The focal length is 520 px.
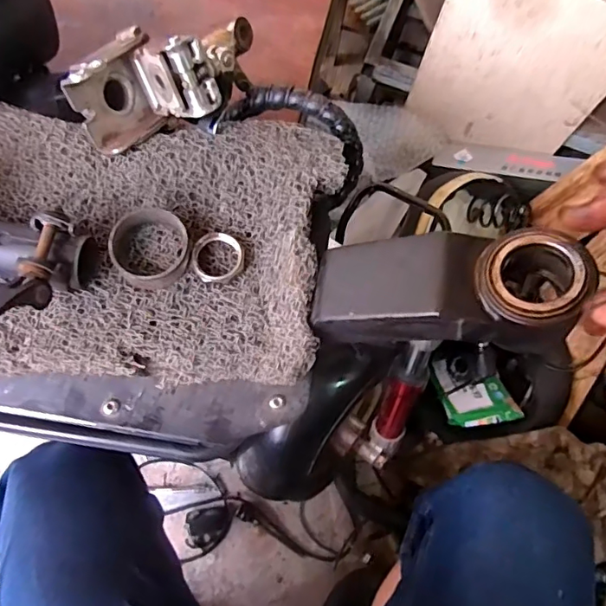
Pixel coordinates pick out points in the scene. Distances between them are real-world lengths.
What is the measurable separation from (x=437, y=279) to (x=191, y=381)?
163 mm

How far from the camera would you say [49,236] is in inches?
11.67

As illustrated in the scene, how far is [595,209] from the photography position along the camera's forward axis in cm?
22.9

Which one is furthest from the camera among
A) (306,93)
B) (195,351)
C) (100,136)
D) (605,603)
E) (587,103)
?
(605,603)

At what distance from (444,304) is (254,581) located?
684 millimetres

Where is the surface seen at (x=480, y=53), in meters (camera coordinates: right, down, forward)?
(0.229, -0.327, 0.701)

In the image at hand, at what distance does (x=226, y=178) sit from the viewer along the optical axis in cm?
36.2

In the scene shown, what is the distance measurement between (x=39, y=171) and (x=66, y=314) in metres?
0.108

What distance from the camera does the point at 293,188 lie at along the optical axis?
0.358 metres

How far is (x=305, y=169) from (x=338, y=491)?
0.596m

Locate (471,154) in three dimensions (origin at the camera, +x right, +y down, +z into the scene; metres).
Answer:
(0.263, -0.235, 0.848)

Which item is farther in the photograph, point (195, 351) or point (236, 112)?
point (236, 112)

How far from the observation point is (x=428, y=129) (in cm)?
81.0

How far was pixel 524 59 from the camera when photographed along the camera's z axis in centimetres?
68.9

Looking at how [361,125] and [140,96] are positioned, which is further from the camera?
[361,125]

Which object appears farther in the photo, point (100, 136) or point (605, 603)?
point (605, 603)

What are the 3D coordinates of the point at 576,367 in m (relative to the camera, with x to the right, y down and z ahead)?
(0.394, 0.094, 0.797)

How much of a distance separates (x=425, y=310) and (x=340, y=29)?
896mm

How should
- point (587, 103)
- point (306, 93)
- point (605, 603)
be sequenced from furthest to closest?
point (605, 603), point (587, 103), point (306, 93)

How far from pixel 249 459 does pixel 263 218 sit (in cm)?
35.2

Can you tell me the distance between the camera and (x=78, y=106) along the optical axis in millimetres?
348

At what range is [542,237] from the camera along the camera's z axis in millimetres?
261

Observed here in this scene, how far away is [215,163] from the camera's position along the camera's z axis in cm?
36.5
